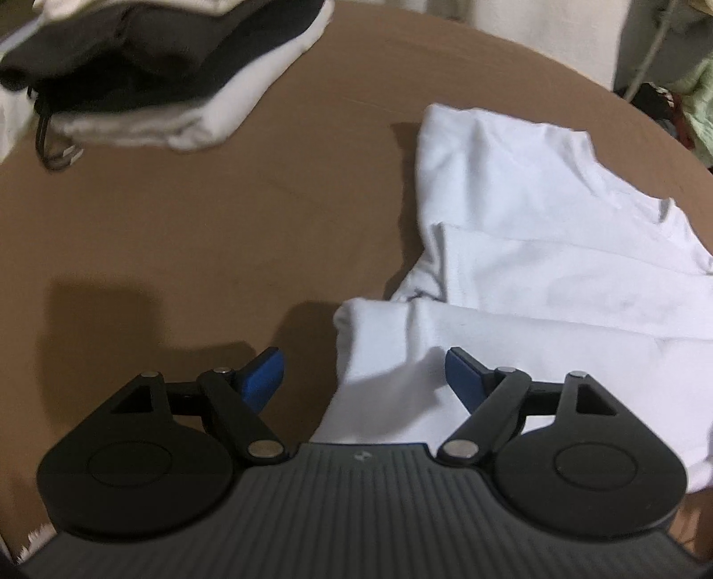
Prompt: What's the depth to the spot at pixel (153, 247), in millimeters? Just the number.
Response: 198

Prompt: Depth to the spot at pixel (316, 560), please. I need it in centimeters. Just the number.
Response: 3.5

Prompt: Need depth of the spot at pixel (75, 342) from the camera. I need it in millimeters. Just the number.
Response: 158

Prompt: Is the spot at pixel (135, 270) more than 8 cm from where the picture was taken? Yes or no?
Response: Yes.

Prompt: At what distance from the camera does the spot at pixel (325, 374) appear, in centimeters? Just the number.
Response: 17.3

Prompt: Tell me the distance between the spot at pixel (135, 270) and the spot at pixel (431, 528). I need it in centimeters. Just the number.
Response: 22.3

